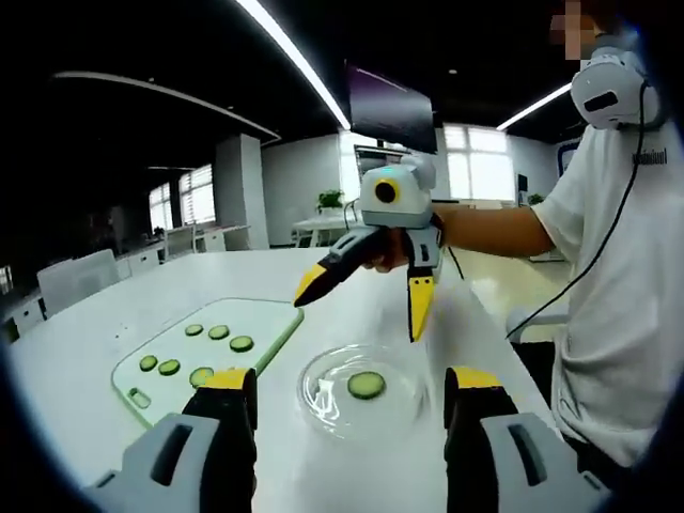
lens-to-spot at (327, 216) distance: 269.8 centimetres
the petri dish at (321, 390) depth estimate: 17.9 centimetres
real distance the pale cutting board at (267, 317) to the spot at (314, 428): 20.3 centimetres
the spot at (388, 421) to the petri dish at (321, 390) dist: 6.8 centimetres
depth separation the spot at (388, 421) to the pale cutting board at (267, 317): 17.2 centimetres
